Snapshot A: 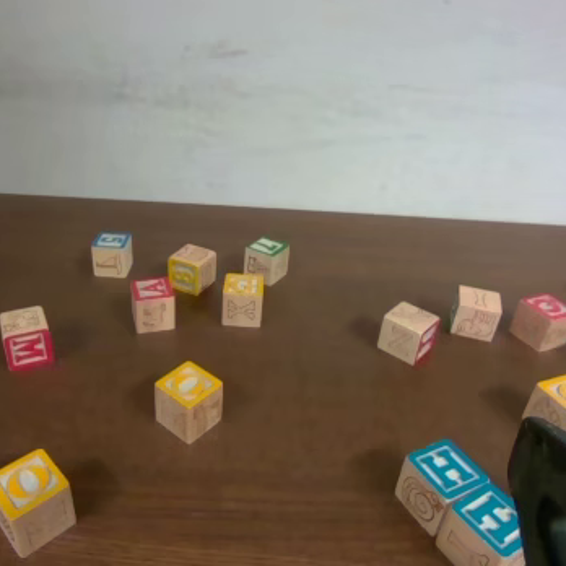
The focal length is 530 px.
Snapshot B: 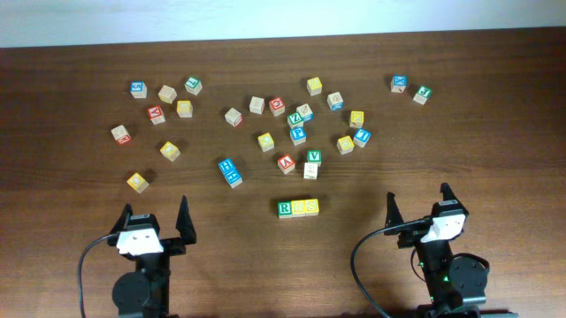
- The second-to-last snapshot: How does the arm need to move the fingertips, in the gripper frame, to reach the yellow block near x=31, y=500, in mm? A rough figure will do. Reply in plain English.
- I'd say 88 mm left, 135 mm down and 107 mm forward.
